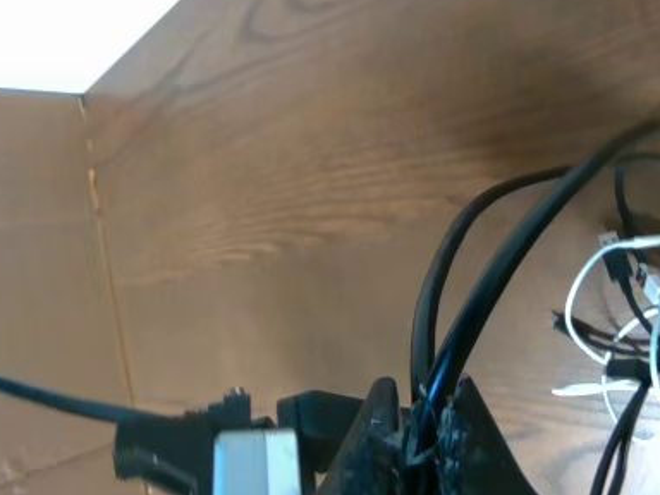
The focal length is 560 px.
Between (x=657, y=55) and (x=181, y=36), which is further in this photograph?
(x=181, y=36)

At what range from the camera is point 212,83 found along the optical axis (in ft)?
2.30

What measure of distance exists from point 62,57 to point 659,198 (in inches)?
33.18

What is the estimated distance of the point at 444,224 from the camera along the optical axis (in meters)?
0.46

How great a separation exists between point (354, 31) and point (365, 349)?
0.30 metres

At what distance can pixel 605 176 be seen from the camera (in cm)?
34.8

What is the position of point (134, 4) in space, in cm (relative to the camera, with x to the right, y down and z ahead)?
(-24.5, -31.1, 73.8)

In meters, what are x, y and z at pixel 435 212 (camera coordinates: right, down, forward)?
(0.090, -0.030, 0.463)

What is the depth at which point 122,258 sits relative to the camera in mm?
974

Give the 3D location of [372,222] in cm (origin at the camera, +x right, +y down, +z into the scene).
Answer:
(4.1, -2.3, 52.2)

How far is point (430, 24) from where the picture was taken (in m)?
0.44

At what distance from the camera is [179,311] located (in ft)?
2.78

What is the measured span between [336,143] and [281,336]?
0.24 meters

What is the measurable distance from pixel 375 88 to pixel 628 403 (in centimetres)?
32.7

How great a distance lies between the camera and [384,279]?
520mm

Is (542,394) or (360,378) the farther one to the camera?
(360,378)

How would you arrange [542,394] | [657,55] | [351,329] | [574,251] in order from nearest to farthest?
[657,55] < [574,251] < [542,394] < [351,329]

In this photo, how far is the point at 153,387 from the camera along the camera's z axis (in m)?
0.95

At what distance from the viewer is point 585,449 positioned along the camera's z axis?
387 mm

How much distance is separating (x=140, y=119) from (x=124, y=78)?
78 mm

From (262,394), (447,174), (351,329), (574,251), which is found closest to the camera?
(574,251)

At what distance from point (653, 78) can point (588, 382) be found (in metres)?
0.21

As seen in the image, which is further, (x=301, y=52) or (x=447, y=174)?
(x=301, y=52)
